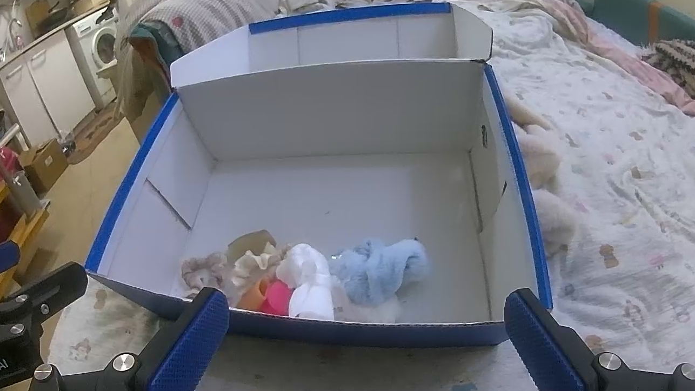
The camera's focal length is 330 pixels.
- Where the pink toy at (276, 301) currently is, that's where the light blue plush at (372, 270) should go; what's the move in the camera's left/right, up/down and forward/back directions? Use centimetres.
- left by 7.8 centimeters, down by 3.1 centimeters, forward by 1.3 centimeters
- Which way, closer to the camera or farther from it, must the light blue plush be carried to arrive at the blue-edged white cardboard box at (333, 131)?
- farther
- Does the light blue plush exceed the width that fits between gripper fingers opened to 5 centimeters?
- yep
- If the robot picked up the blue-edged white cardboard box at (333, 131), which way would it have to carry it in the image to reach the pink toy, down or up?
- down
